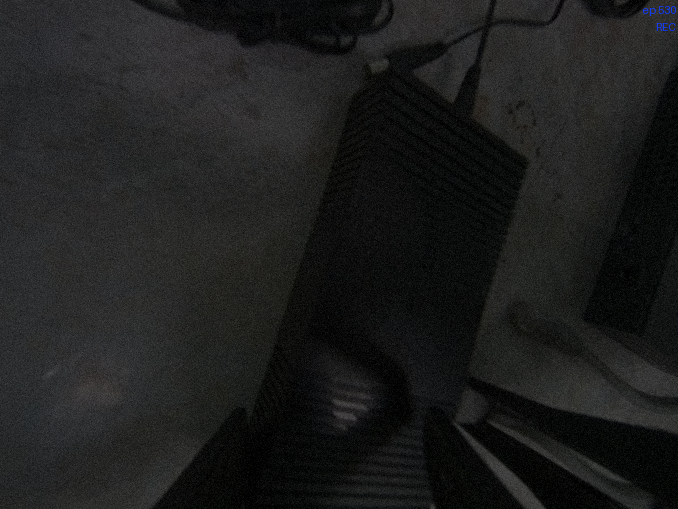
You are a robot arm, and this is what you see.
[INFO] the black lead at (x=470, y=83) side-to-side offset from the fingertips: Right by 6.0 cm.
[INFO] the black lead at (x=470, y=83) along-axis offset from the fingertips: 8.6 cm.
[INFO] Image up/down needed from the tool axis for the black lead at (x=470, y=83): Up.
